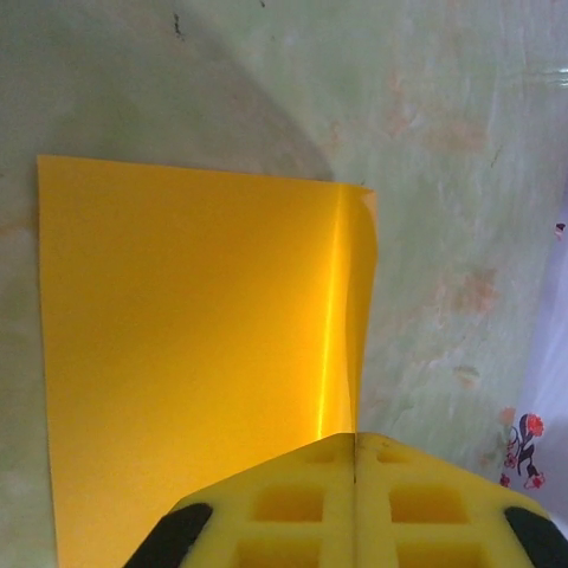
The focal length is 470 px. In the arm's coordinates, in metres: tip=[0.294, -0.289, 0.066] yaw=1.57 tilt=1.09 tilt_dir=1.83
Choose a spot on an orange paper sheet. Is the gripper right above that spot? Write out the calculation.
Orange paper sheet: at (206, 295)
Where the gripper would land: (184, 372)
Gap right in the image ≈ 0.008 m
Gap up in the image ≈ 0.019 m
Image right, in the arm's axes = (cos(yaw), sin(yaw)) = (cos(1.57), sin(1.57)) = (0.001, 1.000)
Image up, in the arm's axes = (-sin(yaw), cos(yaw)) = (-1.000, 0.001)
Move = gap right × image right + gap up × image up = 0.008 × (0.001, 1.000) + 0.019 × (-1.000, 0.001) = (-0.019, 0.008) m
Goal = tip + move = (0.294, -0.289) + (-0.019, 0.008) = (0.275, -0.281) m
Length of the move = √((-0.019)² + 0.008²) = 0.021 m
Lined up (within 0.02 m)? 0.021 ≥ 0.02, so no
